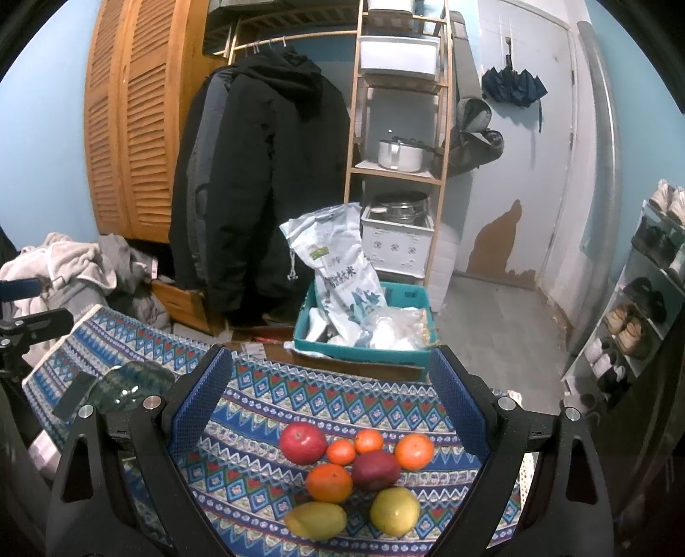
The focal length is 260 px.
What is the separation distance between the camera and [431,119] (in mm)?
838

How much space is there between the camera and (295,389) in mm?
456

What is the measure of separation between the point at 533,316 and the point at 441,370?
5.428 ft

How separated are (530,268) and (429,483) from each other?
1.71 meters

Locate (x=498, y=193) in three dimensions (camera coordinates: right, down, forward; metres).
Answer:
(1.001, -0.501, 1.297)

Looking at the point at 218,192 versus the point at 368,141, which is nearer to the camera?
the point at 218,192

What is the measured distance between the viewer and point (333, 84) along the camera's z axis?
84.7 centimetres

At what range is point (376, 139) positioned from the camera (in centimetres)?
93.0

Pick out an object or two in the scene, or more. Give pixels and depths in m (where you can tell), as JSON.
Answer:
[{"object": "yellow-green fruit", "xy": [395, 510]}, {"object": "yellow mango", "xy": [316, 521]}, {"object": "wooden shelf", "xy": [397, 173], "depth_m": 0.725}, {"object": "teal box", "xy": [363, 342], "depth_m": 0.639}, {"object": "dark red apple", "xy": [376, 469], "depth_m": 0.292}, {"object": "shoe rack", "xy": [642, 308]}]

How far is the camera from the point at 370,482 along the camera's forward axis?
28.5cm

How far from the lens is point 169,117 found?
60.7 centimetres

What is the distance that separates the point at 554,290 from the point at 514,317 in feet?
1.49

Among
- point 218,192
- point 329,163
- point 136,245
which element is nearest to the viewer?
point 218,192

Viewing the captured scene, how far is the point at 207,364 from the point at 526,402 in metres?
1.19

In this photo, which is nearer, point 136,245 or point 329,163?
point 329,163

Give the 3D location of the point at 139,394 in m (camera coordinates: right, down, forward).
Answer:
(-0.403, 0.247, 0.407)

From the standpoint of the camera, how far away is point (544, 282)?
4.576ft

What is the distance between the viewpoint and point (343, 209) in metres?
0.67
